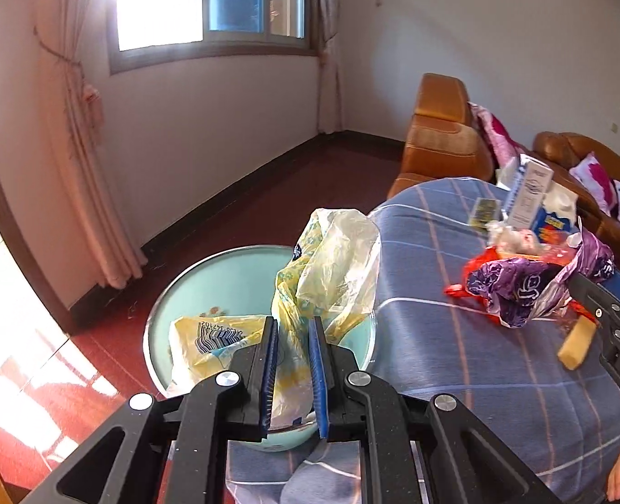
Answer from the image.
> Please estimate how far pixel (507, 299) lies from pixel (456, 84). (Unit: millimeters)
approx 1658 mm
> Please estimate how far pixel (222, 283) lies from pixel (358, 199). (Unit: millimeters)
approx 1565 mm
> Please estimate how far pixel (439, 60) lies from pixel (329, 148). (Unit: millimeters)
approx 1389 mm
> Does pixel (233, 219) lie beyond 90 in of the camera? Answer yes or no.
no
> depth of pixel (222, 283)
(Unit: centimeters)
Close to 34.0 cm.
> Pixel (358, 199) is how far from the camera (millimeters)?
Roughly 1796 mm from the viewpoint.
